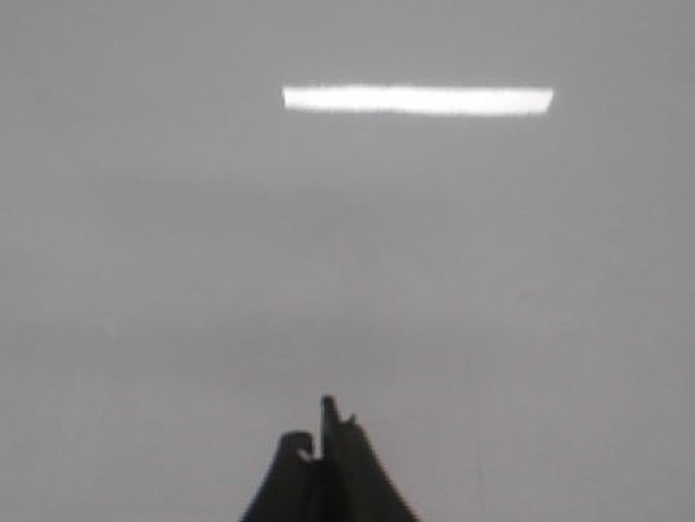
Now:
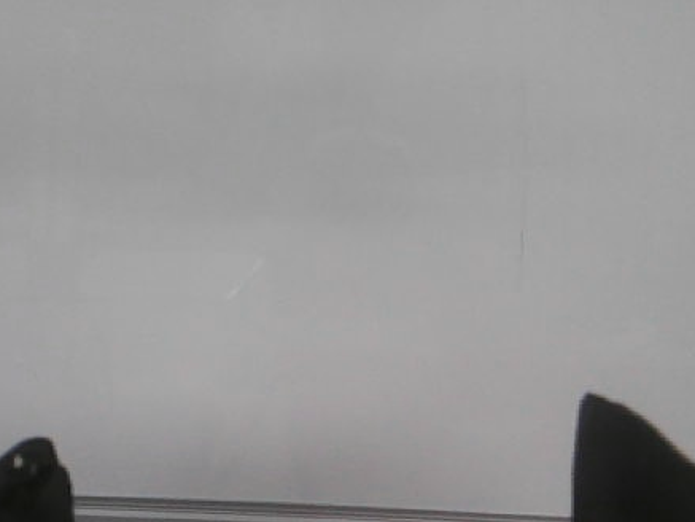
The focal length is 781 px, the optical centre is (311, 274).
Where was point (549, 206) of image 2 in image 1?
[499, 446]
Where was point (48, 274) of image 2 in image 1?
[102, 503]
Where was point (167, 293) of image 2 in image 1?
[197, 520]
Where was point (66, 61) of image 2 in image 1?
[139, 336]
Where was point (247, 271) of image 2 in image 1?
hidden
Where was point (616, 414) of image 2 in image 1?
on the gripper
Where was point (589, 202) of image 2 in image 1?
[529, 444]
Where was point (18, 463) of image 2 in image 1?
on the gripper
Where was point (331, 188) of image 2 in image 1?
hidden
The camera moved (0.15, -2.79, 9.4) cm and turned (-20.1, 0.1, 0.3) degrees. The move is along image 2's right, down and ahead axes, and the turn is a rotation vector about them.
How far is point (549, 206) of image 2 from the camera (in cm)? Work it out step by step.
Same point in image 1: (499, 446)
Lens distortion: small
Without the rotation = (499, 446) rotated by (20.1, -0.1, -0.3) degrees = (495, 168)
Shift in x = 495 - 549 = -54 px
Pixels from centre = 495 - 311 = 184 px
Depth = (focal length × move right - pixels from centre × move ahead) / shift = (781 × 0.15 - 184 × 9.4) / (-54) = (117.15 - 1729.6) / (-54) = -1612.45 / (-54) = 29.9 cm
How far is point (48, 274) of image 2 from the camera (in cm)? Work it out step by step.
Same point in image 1: (102, 503)
Lens distortion: small
Without the rotation = (102, 503) rotated by (20.1, -0.1, -0.3) degrees = (109, 224)
Shift in x = 109 - 48 = 61 px
Pixels from centre = 109 - 311 = -202 px
Depth = (focal length × move right - pixels from centre × move ahead) / shift = (781 × 0.15 - (-202) × 9.4) / 61 = (117.15 - (-1898.8)) / 61 = 2015.95 / 61 = 33.0 cm
